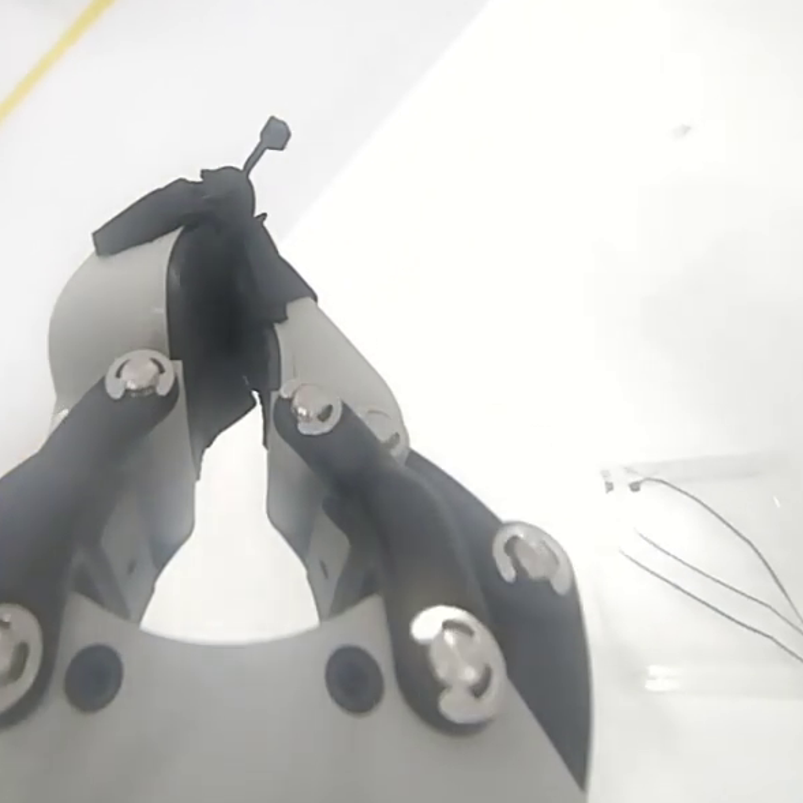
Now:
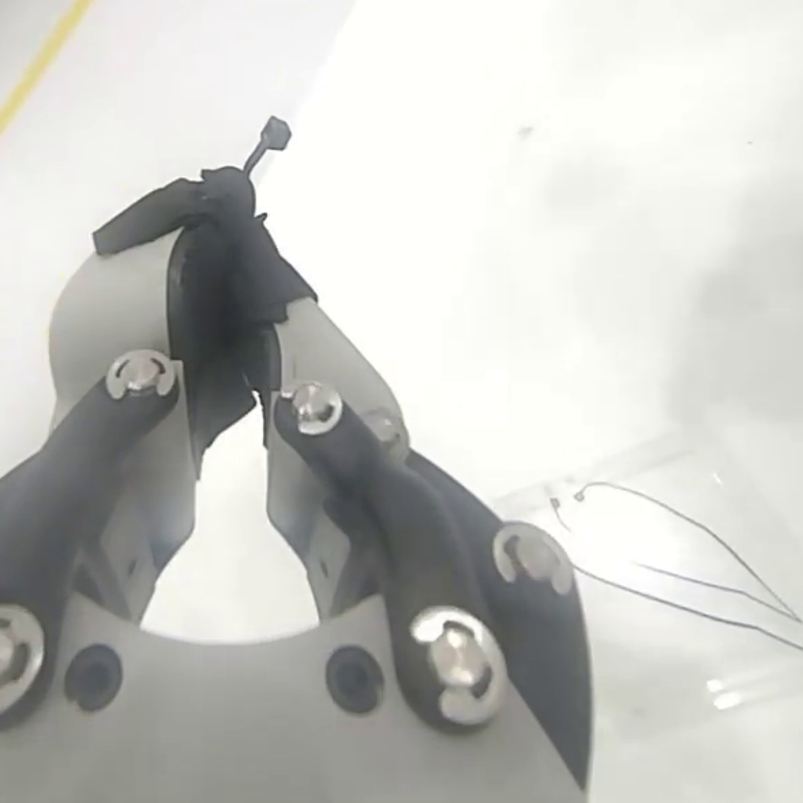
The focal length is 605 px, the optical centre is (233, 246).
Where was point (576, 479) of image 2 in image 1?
[635, 471]
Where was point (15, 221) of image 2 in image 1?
[108, 96]
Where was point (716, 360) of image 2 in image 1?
out of view
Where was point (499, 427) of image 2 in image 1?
[572, 406]
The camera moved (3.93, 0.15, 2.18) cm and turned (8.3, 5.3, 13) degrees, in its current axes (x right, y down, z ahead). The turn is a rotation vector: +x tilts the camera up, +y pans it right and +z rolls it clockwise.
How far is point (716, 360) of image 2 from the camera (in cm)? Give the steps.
Same point in image 1: out of view, so can't triangulate
Depth: about 30.2 cm
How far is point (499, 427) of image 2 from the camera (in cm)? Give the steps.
Same point in image 1: (572, 406)
Lens distortion: small
With the camera's turn undone = (572, 406) rotated by (-8.3, -5.3, -13) degrees = (550, 418)
Parallax in x = 550 - 499 = 51 px
Pixels from centre = 550 - 233 = 317 px
Depth = (focal length * move right - pixels from centre * move ahead) / parallax = (605 * 3.93 - 317 * 2.18) / 51 = (2377.65 - 691.06) / 51 = 1686.59 / 51 = 33.1 cm
